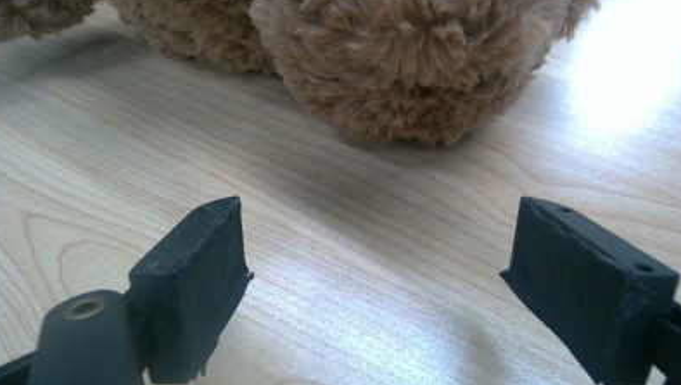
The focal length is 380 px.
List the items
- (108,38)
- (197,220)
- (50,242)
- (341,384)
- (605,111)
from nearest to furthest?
(197,220)
(341,384)
(50,242)
(605,111)
(108,38)

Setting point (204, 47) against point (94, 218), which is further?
point (204, 47)

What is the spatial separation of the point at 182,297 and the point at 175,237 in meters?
0.015

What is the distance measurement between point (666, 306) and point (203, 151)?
0.169 m

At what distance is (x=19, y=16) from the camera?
0.203m

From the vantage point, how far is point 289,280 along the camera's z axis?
130mm

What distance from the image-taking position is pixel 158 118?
19.5cm

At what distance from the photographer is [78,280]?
0.434ft

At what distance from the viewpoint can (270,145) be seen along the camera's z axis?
0.177 m

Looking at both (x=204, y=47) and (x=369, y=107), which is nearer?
(x=369, y=107)

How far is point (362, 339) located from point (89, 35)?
279 mm

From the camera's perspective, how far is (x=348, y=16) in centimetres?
12.4

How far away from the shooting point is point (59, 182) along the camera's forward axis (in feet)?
0.543

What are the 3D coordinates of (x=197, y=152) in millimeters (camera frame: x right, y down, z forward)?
(-66, -18, 176)

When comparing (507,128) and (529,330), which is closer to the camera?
(529,330)

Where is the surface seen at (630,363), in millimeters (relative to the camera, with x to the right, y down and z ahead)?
(49, 29, 63)

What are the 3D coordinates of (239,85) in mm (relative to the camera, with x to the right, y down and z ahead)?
(-57, -60, 212)

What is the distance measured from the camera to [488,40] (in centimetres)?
12.4

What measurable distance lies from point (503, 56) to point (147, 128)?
165mm

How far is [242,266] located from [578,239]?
7.5 centimetres

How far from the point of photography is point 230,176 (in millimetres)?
164

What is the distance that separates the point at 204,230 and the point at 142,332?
0.022 m

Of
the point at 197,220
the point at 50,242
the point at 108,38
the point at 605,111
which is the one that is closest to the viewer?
the point at 197,220
